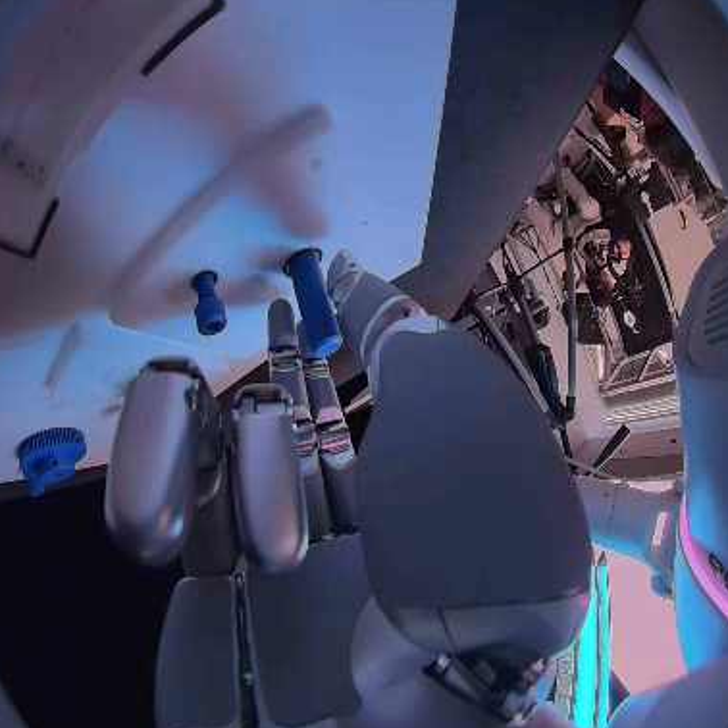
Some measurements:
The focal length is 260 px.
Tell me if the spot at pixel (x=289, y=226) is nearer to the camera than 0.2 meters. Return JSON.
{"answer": true}
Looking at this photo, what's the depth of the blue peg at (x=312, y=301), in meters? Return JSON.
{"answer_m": 0.121}
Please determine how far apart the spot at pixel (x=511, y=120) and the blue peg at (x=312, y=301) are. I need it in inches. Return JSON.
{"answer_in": 5.6}
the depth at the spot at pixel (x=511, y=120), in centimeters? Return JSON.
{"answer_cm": 11.3}
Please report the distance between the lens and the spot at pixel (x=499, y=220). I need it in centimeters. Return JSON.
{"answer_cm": 23.1}
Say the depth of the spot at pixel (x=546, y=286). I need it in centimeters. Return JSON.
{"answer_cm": 237.0}
